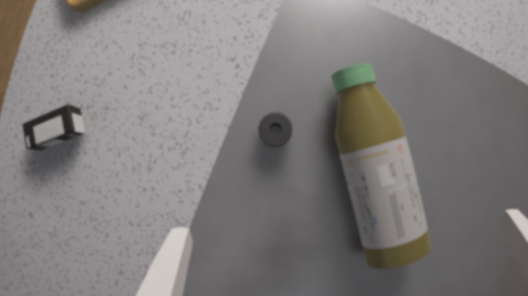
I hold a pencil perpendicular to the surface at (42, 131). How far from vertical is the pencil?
0°
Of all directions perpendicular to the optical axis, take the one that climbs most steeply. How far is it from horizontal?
3°
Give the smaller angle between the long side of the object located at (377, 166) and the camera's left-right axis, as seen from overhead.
76°
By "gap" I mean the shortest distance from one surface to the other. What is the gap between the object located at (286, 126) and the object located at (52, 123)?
14 centimeters
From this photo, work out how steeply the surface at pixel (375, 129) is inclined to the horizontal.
8°
